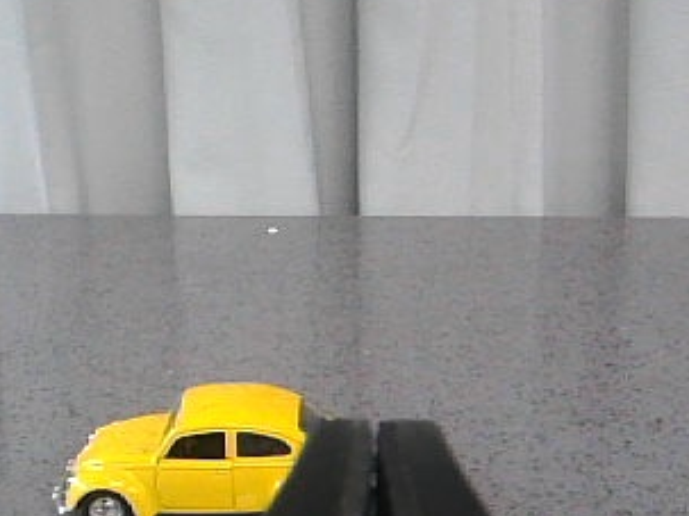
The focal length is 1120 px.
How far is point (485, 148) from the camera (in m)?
0.763
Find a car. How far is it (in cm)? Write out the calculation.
Position in the image: (214, 455)
Edges: (179, 406), (194, 514)
Span in pixels = √((194 − 179)² + (514 − 406)²) = 109 px
True span ≈ 3.7 cm
Depth = focal length × true span ÷ span in pixels = 1120 × 3.7 ÷ 109 = 38.0 cm
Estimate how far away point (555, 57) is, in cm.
75.0
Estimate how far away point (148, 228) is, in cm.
73.8
